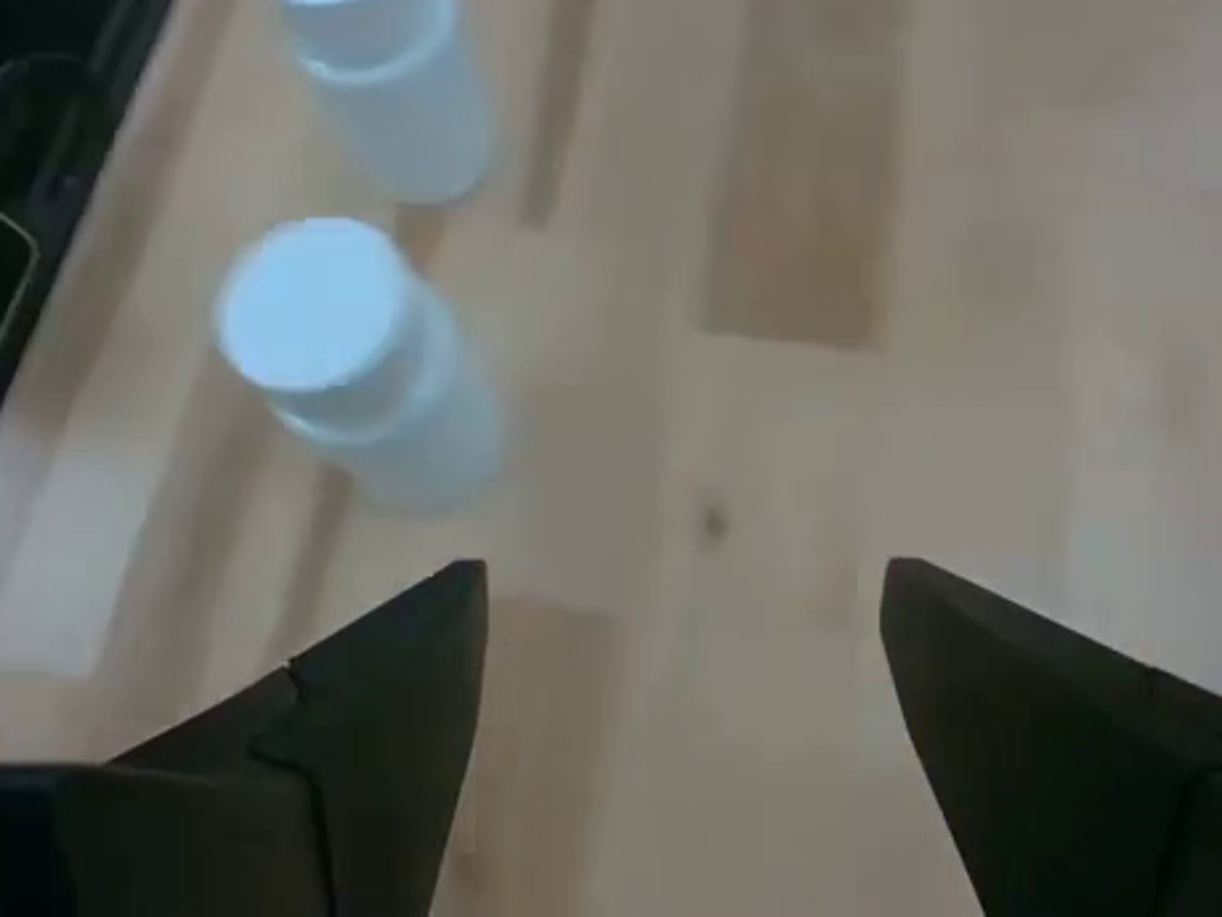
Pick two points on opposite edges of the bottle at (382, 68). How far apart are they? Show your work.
Physical span ≈ 3.7 cm
Endpoints: (320, 97), (462, 31)
Span in pixels = √((462 - 320)² + (97 - 31)²) = 157 px
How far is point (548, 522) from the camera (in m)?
0.208
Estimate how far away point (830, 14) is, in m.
0.249
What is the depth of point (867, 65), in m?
0.242
